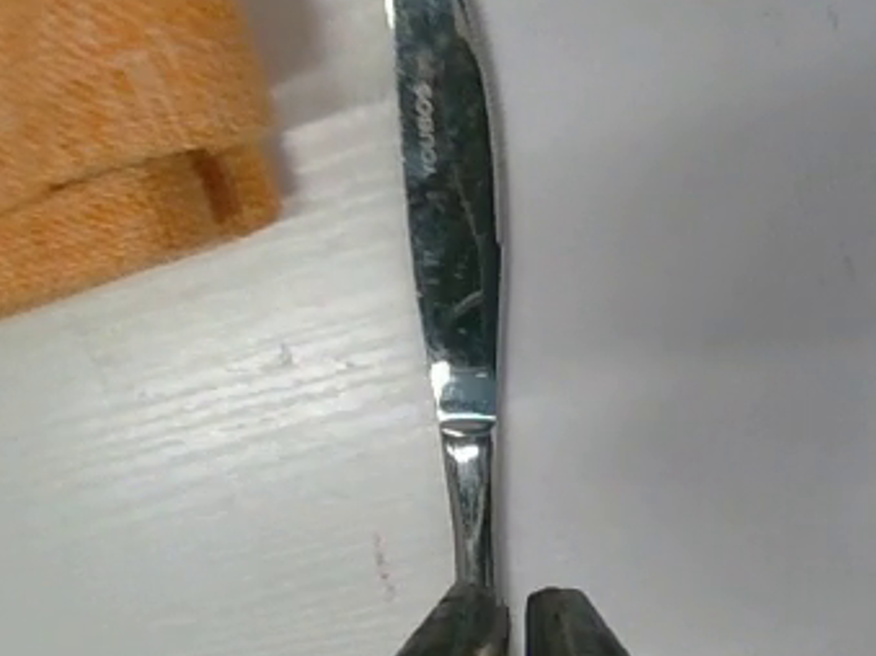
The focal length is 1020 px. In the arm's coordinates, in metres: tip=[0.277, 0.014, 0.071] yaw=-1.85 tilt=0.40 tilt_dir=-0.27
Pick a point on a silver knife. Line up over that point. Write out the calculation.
Silver knife: at (448, 166)
Going straight down, the gripper lands at: (519, 441)
Gap right in the image ≈ -0.012 m
Gap up in the image ≈ 0.053 m
Image right, in the arm's axes = (cos(yaw), sin(yaw)) = (cos(-1.85), sin(-1.85)) = (-0.276, -0.961)
Image up, in the arm's axes = (-sin(yaw), cos(yaw)) = (0.961, -0.276)
Move = gap right × image right + gap up × image up = -0.012 × (-0.276, -0.961) + 0.053 × (0.961, -0.276) = (0.054, -0.003) m
Goal = tip + move = (0.277, 0.014) + (0.054, -0.003) = (0.331, 0.011) m
Length of the move = √(0.054² + (-0.003)²) = 0.054 m
Lined up to begin with (within 0.02 m)? 0.054 ≥ 0.02, so no
